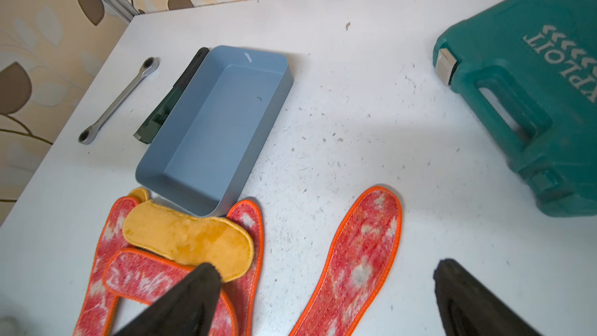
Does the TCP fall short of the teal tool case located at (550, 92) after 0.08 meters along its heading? Yes.
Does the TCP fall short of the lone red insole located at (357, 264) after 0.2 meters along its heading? No.
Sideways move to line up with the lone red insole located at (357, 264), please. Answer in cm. Right: 4.0 centimeters.
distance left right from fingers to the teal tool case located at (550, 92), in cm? Right: 23.6 centimeters.
